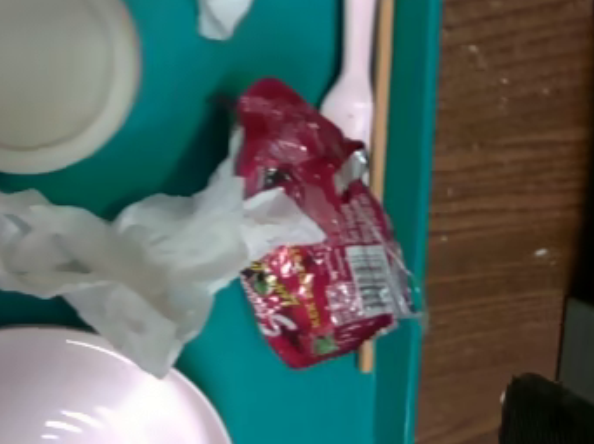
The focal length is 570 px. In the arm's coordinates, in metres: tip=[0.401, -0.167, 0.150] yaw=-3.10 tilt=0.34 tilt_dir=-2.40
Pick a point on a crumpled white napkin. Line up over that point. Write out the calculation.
Crumpled white napkin: pixel (133, 267)
Spot straight below the gripper: (145, 210)
Gap right in the image ≈ -0.005 m
Gap up in the image ≈ -0.022 m
Image right, in the arm's axes = (cos(yaw), sin(yaw)) = (cos(-3.10), sin(-3.10)) = (-0.999, -0.042)
Image up, in the arm's axes = (-sin(yaw), cos(yaw)) = (0.042, -0.999)
Move = gap right × image right + gap up × image up = -0.005 × (-0.999, -0.042) + (-0.022) × (0.042, -0.999) = (0.004, 0.022) m
New position = tip + move = (0.401, -0.167) + (0.004, 0.022) = (0.405, -0.145) m
Length of the move = √(0.004² + 0.022²) = 0.022 m
Lined up before moving (within 0.02 m)? 0.022 ≥ 0.02, so no
